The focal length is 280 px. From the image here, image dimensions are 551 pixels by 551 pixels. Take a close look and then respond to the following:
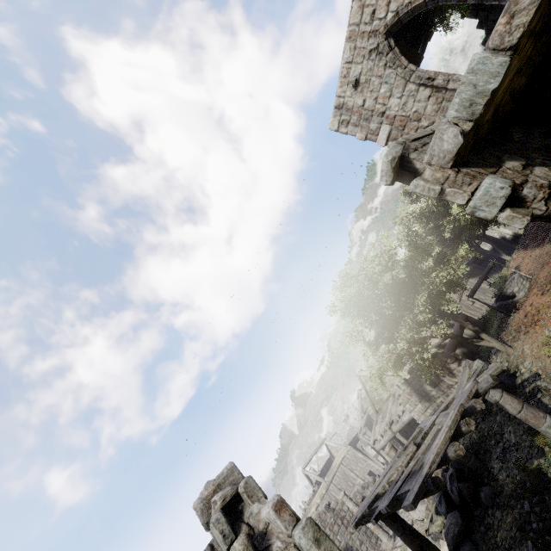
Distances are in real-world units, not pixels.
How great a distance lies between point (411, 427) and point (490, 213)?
23.4 meters

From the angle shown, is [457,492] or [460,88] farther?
[457,492]

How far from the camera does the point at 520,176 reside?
13.7 ft

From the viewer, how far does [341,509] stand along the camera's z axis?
21.4 metres

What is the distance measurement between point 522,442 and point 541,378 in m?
2.18

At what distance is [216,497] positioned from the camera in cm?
378

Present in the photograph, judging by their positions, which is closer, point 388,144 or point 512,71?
point 512,71

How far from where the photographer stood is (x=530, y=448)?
331 inches

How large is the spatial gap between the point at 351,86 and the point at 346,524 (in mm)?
27930

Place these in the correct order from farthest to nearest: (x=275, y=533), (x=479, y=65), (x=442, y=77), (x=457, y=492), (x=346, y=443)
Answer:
1. (x=346, y=443)
2. (x=457, y=492)
3. (x=442, y=77)
4. (x=479, y=65)
5. (x=275, y=533)

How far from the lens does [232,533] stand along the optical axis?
3359mm

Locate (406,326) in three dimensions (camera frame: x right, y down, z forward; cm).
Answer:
(544, 212, 1141)

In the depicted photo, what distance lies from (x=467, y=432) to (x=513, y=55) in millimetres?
7649

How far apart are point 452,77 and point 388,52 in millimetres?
2134

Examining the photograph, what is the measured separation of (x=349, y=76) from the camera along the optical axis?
9789 millimetres

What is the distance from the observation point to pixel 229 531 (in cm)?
337

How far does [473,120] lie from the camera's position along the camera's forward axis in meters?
3.99

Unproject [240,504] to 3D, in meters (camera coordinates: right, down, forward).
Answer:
(-0.48, 3.14, 3.77)

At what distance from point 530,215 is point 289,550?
199 inches

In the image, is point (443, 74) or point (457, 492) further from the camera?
point (457, 492)

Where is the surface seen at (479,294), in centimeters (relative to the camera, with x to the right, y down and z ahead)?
(1759, 167, 2370)

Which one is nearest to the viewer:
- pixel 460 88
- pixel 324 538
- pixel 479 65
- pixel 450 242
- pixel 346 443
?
pixel 324 538

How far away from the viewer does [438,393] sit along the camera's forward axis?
502 inches
